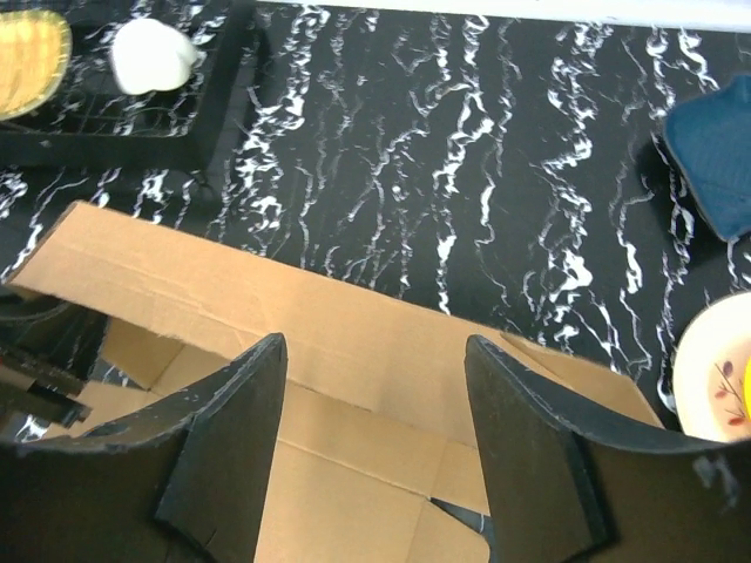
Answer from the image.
Forward gap along the tool axis between gripper tips and the box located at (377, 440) (centimeters)? Answer in JSON.
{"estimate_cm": 6.6}

